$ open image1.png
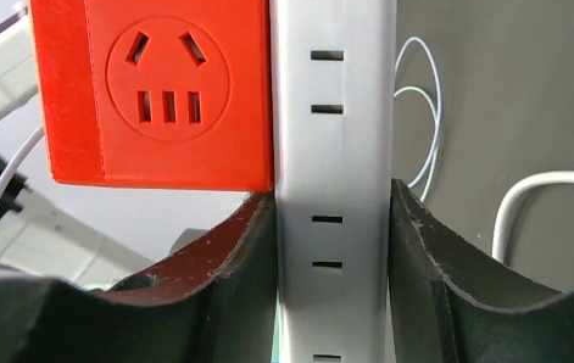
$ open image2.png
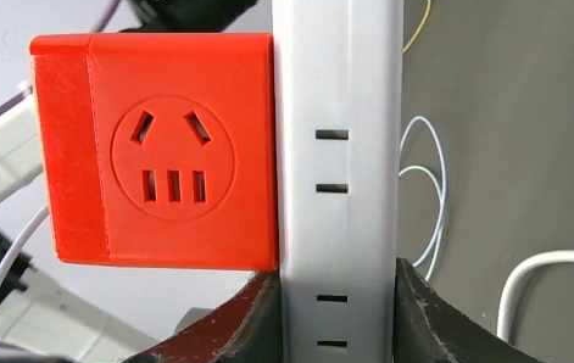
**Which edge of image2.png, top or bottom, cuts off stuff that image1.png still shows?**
Bottom

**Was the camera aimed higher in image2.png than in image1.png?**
Yes

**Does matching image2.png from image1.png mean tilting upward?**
Yes

